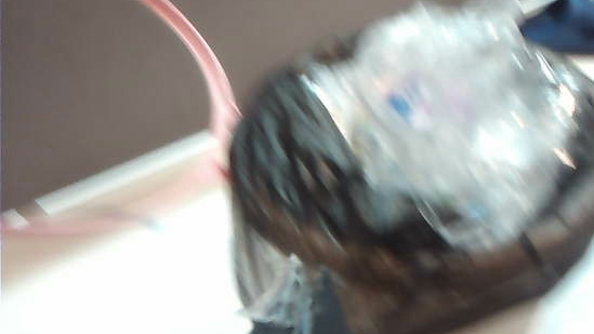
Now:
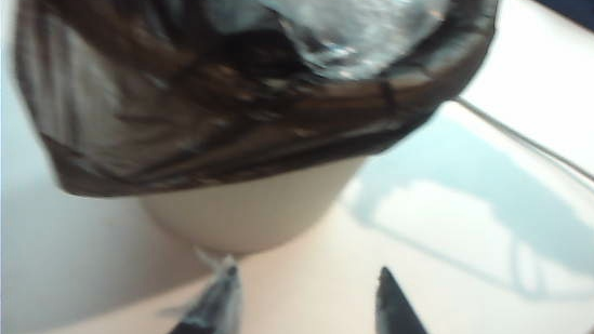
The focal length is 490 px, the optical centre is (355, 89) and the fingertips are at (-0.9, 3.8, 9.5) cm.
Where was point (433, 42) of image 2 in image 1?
[566, 188]
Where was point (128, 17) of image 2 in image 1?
[308, 232]
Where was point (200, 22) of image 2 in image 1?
[360, 225]
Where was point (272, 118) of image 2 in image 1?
[433, 297]
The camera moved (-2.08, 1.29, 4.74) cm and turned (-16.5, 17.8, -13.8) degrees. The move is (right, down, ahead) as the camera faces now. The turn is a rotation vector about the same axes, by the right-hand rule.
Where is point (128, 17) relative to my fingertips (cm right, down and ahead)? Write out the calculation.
Match in image 1: (308, 232)
Lens distortion: small
With the camera's turn undone = (308, 232) rotated by (16.5, -17.8, 13.8) degrees = (131, 58)
Shift in y = 58 - 17 = 41 px
Pixels from centre = 58 - 89 = -31 px
Depth = (focal length * move down - pixels from centre * move ahead) / shift = (490 * 1.29 - (-31) * 4.74) / 41 = (632.1 - (-146.94)) / 41 = 779.04 / 41 = 19.0 cm
Right of the camera = (x - centre x) * depth / focal length = (128 - 355) * 19.0 / 490 = -8.8 cm
Down from the camera = (y - centre y) * depth / focal length = (17 - 89) * 19.0 / 490 = -2.8 cm
Offset = (right, down, depth) - fingertips = (-8.8, -2.8, 19.0) - (-0.9, 3.8, 9.5) = (-7.9, -6.6, 9.5) cm
Between the fingers? no
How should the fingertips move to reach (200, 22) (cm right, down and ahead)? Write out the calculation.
Match in image 1: (360, 225)
Lens distortion: small
With the camera's turn undone = (360, 225) rotated by (16.5, -17.8, 13.8) degrees = (190, 63)
Shift in y = 63 - 22 = 41 px
Pixels from centre = 63 - 89 = -26 px
Depth = (focal length * move down - pixels from centre * move ahead) / shift = (490 * 1.29 - (-26) * 4.74) / 41 = (632.1 - (-123.24)) / 41 = 755.34 / 41 = 18.4 cm
Right of the camera = (x - centre x) * depth / focal length = (200 - 355) * 18.4 / 490 = -5.8 cm
Down from the camera = (y - centre y) * depth / focal length = (22 - 89) * 18.4 / 490 = -2.5 cm
Offset = (right, down, depth) - fingertips = (-5.8, -2.5, 18.4) - (-0.9, 3.8, 9.5) = (-4.9, -6.3, 8.9) cm
Between the fingers? no
